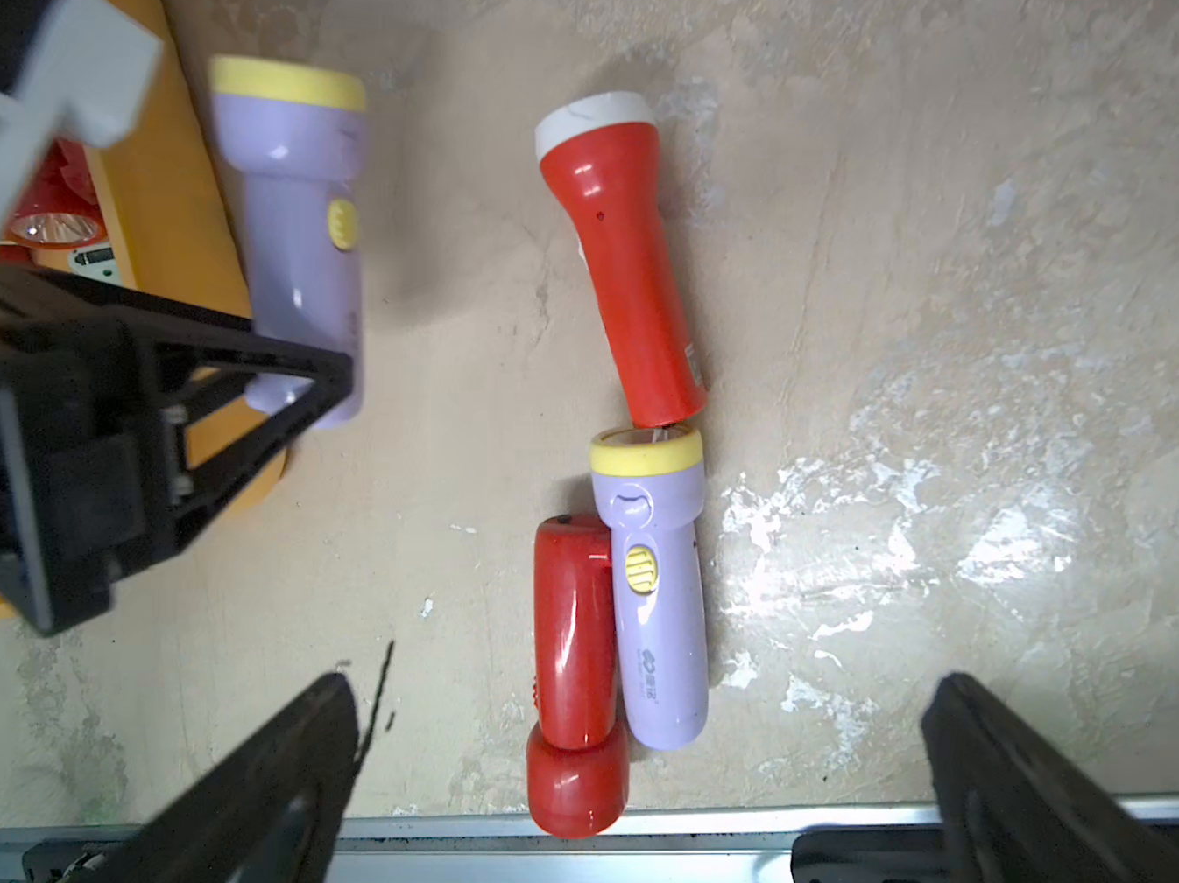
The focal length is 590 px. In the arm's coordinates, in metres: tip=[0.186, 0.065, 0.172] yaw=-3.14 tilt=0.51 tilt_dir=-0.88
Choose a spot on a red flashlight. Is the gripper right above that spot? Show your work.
Red flashlight: at (599, 139)
Going straight down, the gripper lands at: (779, 479)
Gap right in the picture ~ -0.060 m
Gap up in the picture ~ 0.122 m
Picture right, in the arm's axes = (cos(yaw), sin(yaw)) = (cos(-3.14), sin(-3.14)) = (-1.000, -0.002)
Picture up, in the arm's axes = (-sin(yaw), cos(yaw)) = (0.002, -1.000)
Move = gap right * picture right + gap up * picture up = -0.060 * (-1.000, -0.002) + 0.122 * (0.002, -1.000) = (0.060, -0.122) m
Target = tip + move = (0.186, 0.065) + (0.060, -0.122) = (0.246, -0.057) m
Length of the move = sqrt(0.060**2 + (-0.122)**2) = 0.136 m
Lined up (within 0.02 m)? 0.136 >= 0.02, so no
